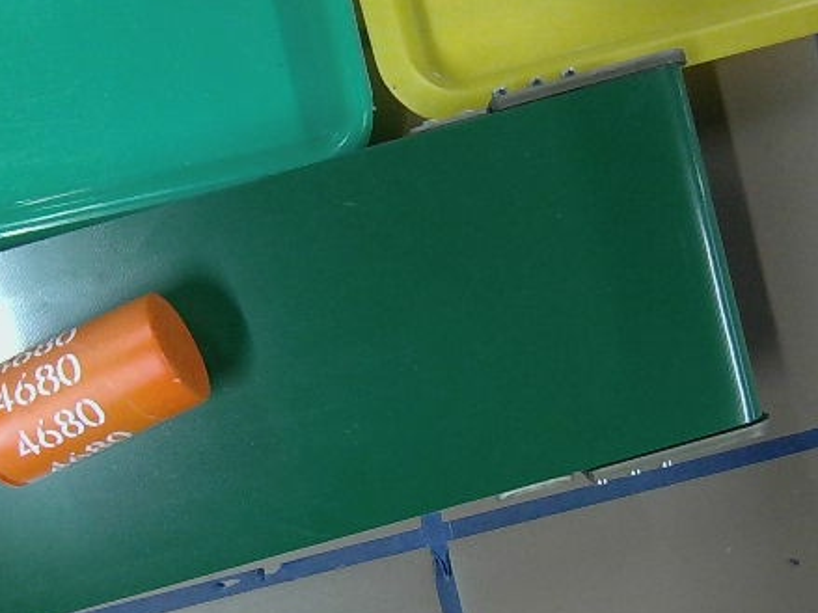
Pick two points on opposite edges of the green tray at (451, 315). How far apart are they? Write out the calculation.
True span ≈ 14.5 cm
Opposite edges: (210, 198), (305, 545)
Apparent span = √((305 − 210)² + (545 − 198)²) = 360 px
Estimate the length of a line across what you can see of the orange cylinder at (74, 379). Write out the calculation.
True span ≈ 4.7 cm
Opposite edges: (54, 337), (107, 448)
Apparent span = √((107 − 54)² + (448 − 337)²) = 123 px
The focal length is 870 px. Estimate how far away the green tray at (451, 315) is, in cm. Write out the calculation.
Distance = focal length × true span ÷ apparent span = 870 × 14.5 ÷ 360 = 35.0 cm
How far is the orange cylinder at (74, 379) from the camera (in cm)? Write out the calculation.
Distance = focal length × true span ÷ apparent span = 870 × 4.7 ÷ 123 = 33.2 cm
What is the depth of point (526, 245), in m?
0.348
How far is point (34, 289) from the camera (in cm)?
34.7
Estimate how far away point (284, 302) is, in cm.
34.8
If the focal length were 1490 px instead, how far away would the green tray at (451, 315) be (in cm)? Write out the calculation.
Distance = focal length × true span ÷ apparent span = 1490 × 14.5 ÷ 360 = 60.0 cm
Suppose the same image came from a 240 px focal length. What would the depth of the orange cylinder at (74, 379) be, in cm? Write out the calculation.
Distance = focal length × true span ÷ apparent span = 240 × 4.7 ÷ 123 = 9.2 cm
